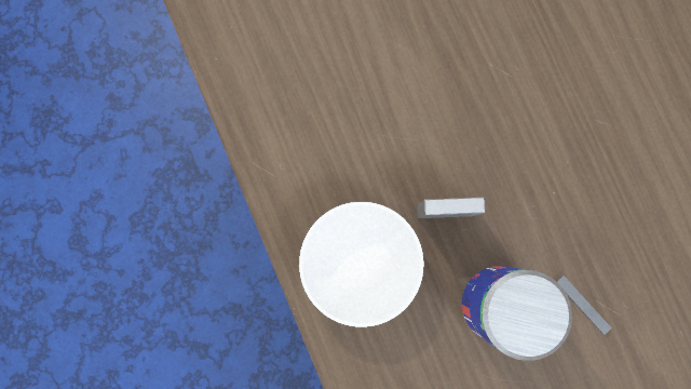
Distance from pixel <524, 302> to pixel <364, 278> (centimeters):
16.9
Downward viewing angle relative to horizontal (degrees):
85
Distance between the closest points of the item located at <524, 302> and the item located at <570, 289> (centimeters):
2.3
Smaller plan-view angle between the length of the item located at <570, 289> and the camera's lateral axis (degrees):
48
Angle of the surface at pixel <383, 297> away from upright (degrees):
37
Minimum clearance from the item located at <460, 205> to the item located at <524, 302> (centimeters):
5.3
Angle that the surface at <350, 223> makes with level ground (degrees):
53
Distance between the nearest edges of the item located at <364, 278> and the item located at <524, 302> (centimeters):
4.7
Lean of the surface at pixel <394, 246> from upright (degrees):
39
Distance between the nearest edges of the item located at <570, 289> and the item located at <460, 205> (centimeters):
10.4
